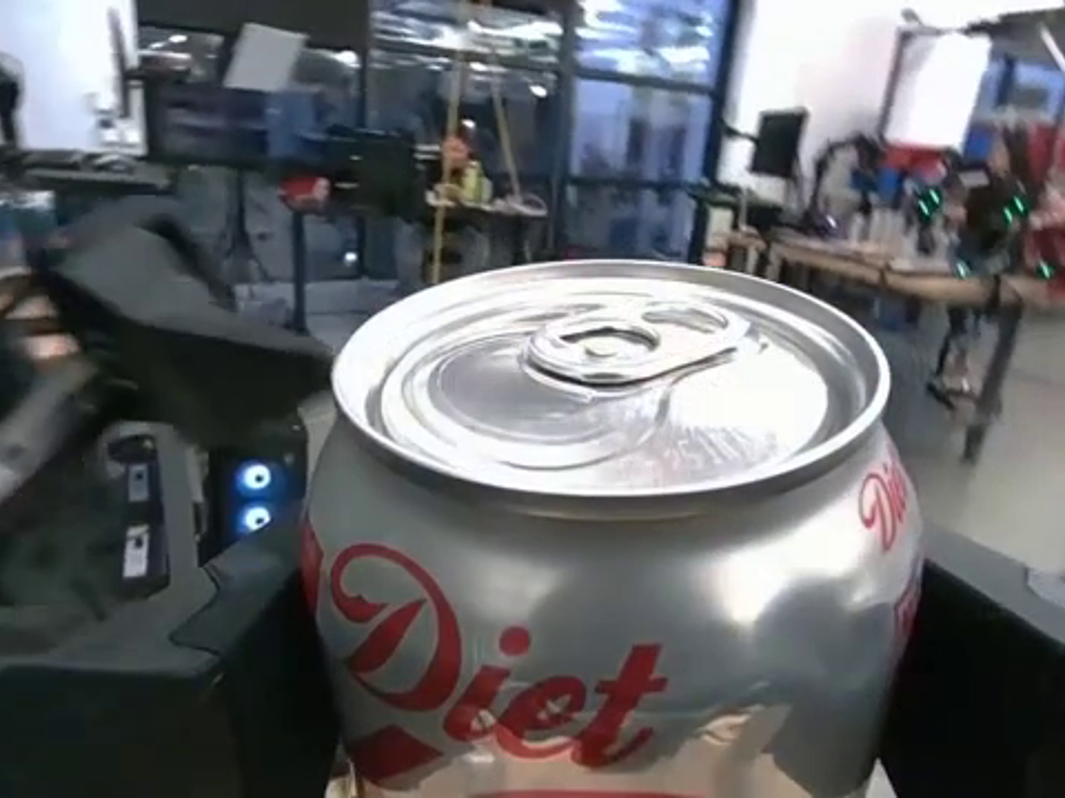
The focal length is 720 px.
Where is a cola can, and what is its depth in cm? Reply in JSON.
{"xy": [613, 522], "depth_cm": 6.0}
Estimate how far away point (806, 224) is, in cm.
343.6
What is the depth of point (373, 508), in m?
0.07
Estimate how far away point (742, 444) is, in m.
0.07
